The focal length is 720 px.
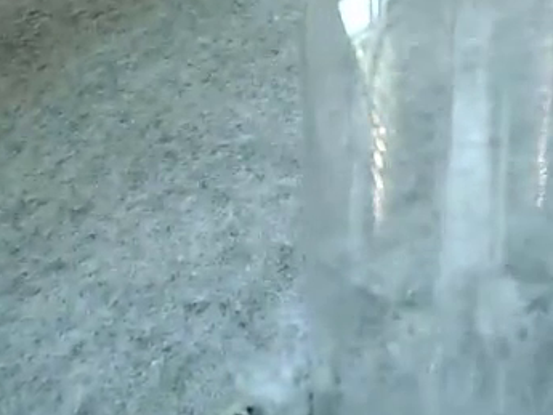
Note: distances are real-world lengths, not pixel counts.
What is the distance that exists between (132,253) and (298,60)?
0.117 meters

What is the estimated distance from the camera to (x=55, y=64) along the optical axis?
38.4 centimetres

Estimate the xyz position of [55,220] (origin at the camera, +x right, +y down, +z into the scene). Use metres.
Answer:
(-0.087, 0.006, 0.302)

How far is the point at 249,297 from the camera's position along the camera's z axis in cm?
24.4

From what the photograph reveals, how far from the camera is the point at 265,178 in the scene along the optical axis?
28.2 cm

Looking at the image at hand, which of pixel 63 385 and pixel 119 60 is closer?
pixel 63 385

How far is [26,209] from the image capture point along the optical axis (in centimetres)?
31.2

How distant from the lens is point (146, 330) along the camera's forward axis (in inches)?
9.74

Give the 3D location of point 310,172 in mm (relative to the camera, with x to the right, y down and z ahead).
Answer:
(13, -13, 271)

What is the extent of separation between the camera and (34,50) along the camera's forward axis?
40.0 cm

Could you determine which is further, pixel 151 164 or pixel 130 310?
pixel 151 164

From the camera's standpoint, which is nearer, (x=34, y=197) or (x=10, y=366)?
(x=10, y=366)

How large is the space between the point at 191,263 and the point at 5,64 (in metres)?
0.195

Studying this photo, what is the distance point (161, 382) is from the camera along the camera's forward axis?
0.758 ft

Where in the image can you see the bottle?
(472, 279)

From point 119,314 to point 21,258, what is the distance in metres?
0.058

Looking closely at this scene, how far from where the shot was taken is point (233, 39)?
1.172 feet

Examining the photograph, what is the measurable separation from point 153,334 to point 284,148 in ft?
0.300
